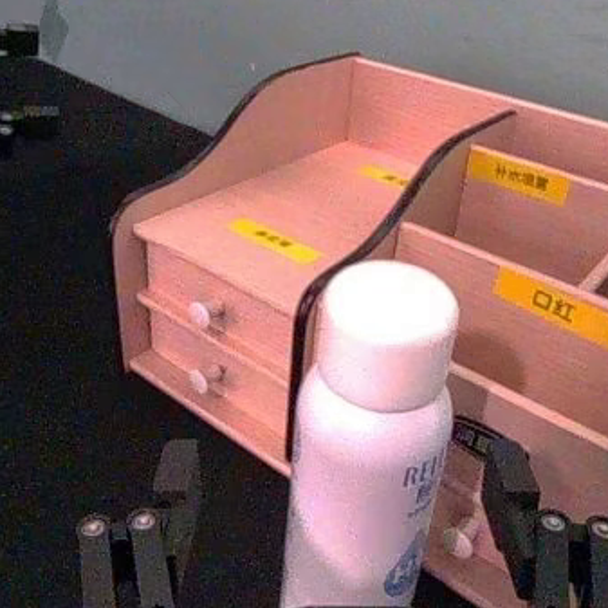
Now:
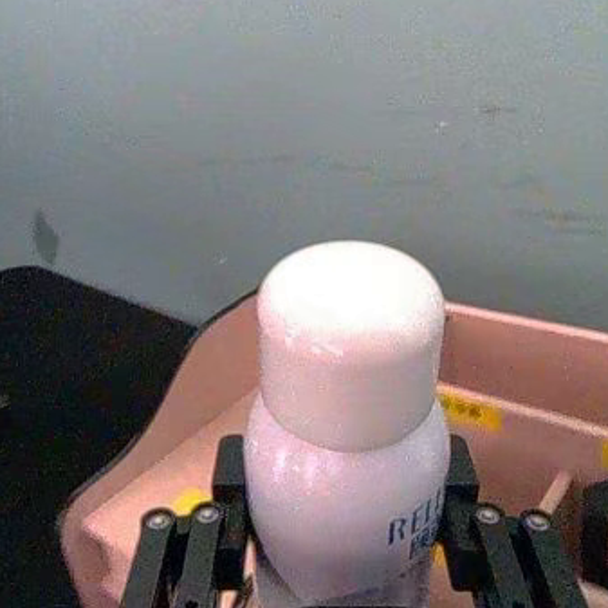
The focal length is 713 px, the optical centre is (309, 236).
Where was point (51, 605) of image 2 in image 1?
[64, 325]
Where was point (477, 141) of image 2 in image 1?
out of view
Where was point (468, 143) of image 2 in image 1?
out of view
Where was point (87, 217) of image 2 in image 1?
[106, 8]
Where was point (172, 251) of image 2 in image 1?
[196, 52]
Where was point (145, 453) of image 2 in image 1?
[197, 182]
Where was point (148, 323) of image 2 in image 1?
[156, 124]
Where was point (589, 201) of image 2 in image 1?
out of view
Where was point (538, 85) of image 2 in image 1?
out of view
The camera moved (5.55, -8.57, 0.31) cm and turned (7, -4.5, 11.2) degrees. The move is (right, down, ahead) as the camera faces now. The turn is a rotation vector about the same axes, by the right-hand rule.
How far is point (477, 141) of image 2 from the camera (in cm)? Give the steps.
Match in image 1: out of view, so can't triangulate
Estimated depth: about 41.2 cm
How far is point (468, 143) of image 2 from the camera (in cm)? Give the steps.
Match in image 1: out of view, so can't triangulate
Estimated depth: about 41.8 cm
